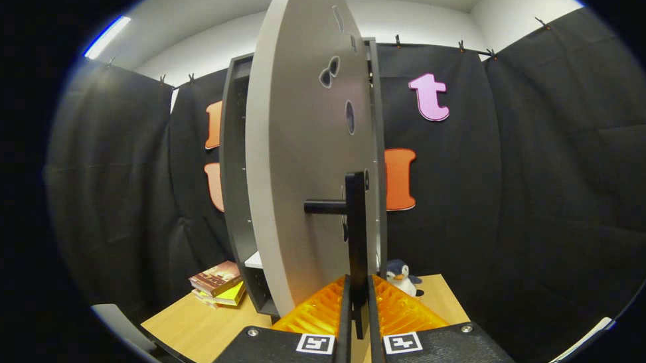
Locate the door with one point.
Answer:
[308, 158]

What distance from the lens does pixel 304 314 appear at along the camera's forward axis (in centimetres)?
9.1

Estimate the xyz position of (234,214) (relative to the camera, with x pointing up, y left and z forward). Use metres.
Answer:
(-0.093, 0.232, 0.528)

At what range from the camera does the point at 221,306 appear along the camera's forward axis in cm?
68.3

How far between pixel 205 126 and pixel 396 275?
124.9 cm

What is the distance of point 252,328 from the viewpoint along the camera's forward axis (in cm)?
6.9

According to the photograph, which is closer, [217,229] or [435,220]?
[435,220]

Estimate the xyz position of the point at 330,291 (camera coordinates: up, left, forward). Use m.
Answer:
(-0.078, -0.002, 0.118)

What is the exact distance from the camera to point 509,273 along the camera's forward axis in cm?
67.0

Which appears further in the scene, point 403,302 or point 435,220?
point 435,220

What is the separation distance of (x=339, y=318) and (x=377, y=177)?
363 mm

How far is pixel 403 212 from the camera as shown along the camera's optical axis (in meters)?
0.882

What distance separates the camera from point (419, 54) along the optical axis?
0.844 m

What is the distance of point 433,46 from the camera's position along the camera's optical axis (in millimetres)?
822

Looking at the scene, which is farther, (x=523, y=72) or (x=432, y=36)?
(x=432, y=36)

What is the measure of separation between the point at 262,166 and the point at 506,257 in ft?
3.847

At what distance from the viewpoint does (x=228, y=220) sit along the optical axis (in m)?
0.503

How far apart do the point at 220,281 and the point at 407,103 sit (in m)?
1.183
